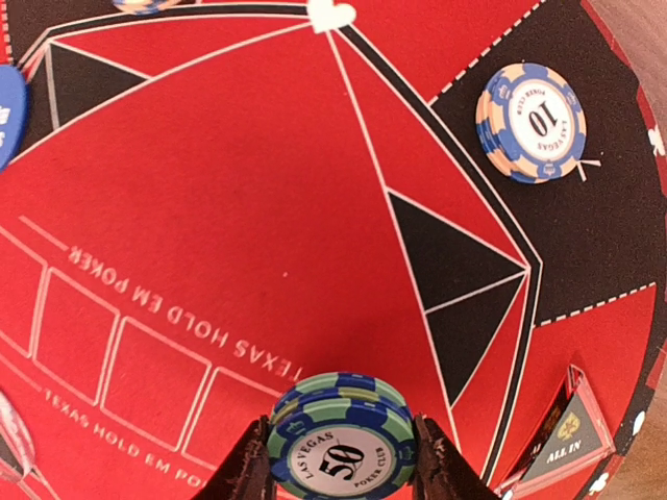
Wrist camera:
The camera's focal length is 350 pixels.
**Question:** Find the depth of the point at column 245, row 94. Give it in cm. Just the number.
**Answer:** 10.1

**Question:** Could you check which is nearer to the camera, the point at column 400, row 54 or the point at column 484, row 475?
**Answer:** point at column 400, row 54

**Question:** Could you work out the distance between the point at column 245, row 94 and the point at column 503, row 417? Give it in cm. Just the number.
**Answer:** 15.1

**Question:** Tell me how far into the scene the point at column 503, row 417 sits, measured from the camera. Give it in cm. Just the number.
**Answer:** 12.0

